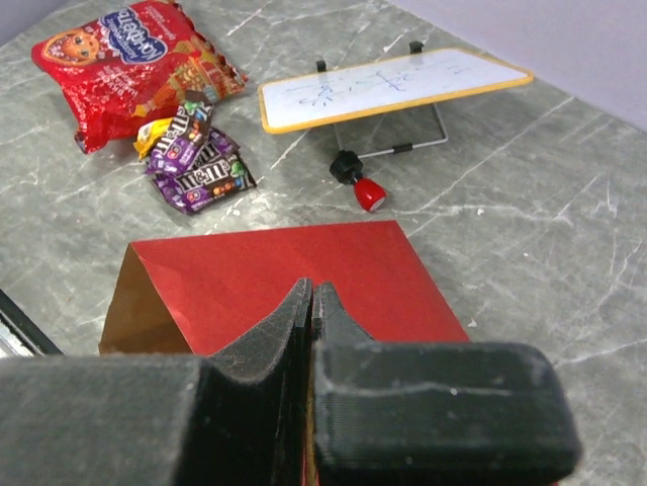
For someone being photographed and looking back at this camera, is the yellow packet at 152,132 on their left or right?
Right.
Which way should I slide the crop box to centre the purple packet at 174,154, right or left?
Left.
